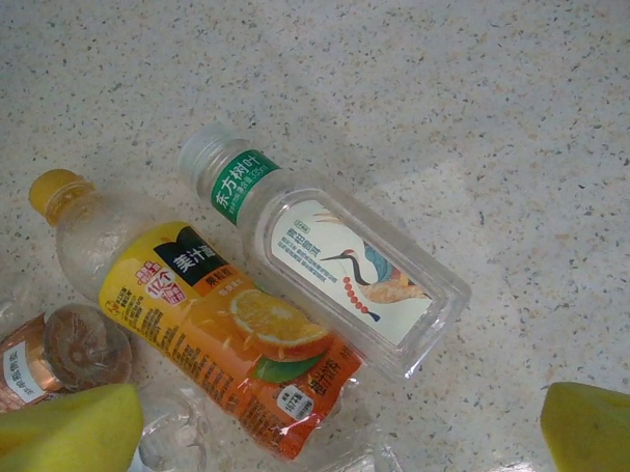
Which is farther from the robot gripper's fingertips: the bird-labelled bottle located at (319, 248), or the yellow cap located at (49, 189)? yellow cap
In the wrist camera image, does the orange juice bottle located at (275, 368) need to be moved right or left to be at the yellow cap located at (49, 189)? left
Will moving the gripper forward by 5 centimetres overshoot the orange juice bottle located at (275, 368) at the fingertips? No
